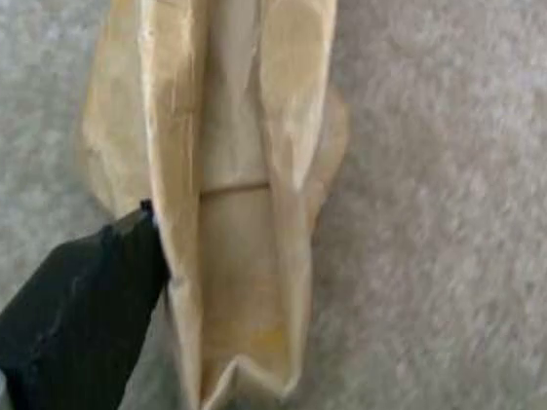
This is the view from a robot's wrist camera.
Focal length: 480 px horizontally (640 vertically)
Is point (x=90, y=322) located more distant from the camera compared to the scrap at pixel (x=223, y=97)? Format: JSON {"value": false}
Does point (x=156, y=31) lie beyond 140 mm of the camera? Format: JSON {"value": false}
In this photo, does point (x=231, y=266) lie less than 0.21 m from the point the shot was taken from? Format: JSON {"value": true}
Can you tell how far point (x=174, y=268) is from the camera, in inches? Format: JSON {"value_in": 4.4}
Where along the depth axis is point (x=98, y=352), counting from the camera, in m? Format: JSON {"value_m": 0.093}
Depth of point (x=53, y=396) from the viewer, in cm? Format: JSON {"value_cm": 8.0}
